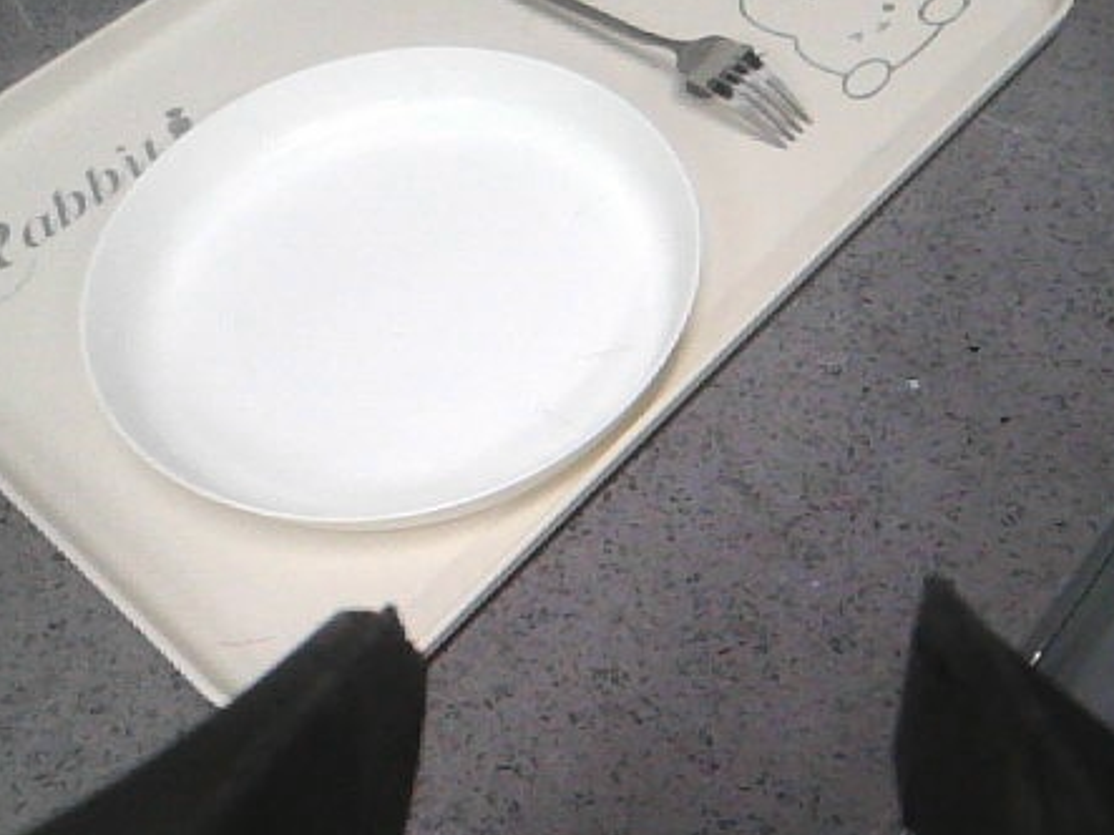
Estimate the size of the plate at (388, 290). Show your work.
True size ≈ 18.4 cm
Opposite edges: (86, 365), (698, 211)
Apparent size = √((698 − 86)² + (365 − 211)²) = 631 px
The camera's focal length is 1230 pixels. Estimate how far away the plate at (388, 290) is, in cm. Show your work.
Distance from the camera = focal length × true size / apparent size = 1230 × 18.4 / 631 = 35.9 cm
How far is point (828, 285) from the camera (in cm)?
37.8
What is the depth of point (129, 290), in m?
0.38
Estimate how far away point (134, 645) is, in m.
0.33
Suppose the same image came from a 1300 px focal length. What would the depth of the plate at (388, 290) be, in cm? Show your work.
Distance from the camera = focal length × true size / apparent size = 1300 × 18.4 / 631 = 37.9 cm
